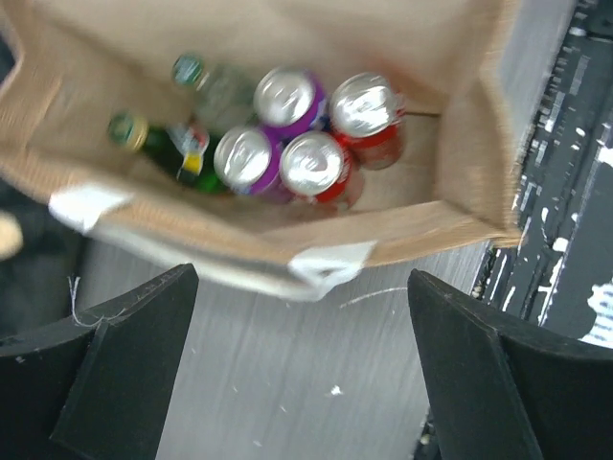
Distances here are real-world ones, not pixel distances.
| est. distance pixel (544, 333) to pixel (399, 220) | 14.4 centimetres |
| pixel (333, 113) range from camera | 32.2 centimetres |
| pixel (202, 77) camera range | 30.5 centimetres |
